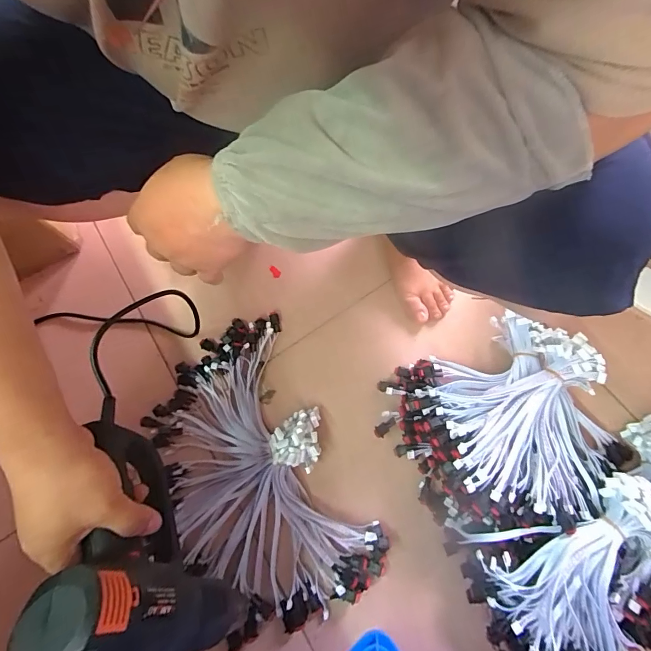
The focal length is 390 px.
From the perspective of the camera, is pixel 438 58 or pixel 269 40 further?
pixel 269 40

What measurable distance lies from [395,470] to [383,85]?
474 millimetres

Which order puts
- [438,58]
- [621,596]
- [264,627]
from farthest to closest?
[264,627], [621,596], [438,58]

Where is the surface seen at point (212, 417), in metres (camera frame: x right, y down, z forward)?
(-0.155, 0.125, 0.578)

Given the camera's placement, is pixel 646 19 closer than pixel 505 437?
Yes

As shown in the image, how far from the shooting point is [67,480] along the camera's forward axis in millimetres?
318

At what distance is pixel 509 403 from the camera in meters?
0.46

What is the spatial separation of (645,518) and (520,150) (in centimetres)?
43.7

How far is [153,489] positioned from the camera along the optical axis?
417 mm

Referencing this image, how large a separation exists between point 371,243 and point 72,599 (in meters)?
0.51

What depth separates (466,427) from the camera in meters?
0.46

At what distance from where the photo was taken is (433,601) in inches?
19.10

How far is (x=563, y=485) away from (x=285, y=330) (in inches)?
16.26

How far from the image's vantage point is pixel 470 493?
42.8 centimetres

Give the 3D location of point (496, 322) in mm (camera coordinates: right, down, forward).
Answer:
(252, -6, 545)

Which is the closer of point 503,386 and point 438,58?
point 438,58

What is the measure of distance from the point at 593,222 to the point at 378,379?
383 mm

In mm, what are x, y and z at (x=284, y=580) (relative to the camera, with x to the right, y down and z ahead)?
(-46, 304, 508)

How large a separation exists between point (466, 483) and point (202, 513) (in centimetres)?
32.1

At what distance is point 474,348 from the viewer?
0.57 metres

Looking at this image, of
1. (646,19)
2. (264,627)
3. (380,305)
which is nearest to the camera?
(646,19)

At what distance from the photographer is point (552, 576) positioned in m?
0.41

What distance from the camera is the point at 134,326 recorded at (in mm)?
634
